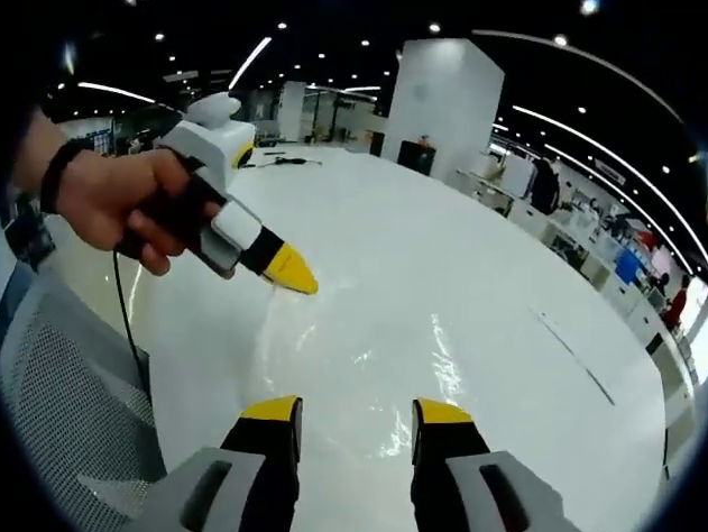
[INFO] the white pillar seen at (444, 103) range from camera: 2.05 metres
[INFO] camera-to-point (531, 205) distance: 1.80 metres
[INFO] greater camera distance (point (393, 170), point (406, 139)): point (406, 139)
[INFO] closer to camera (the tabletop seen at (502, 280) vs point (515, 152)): the tabletop seen at (502, 280)
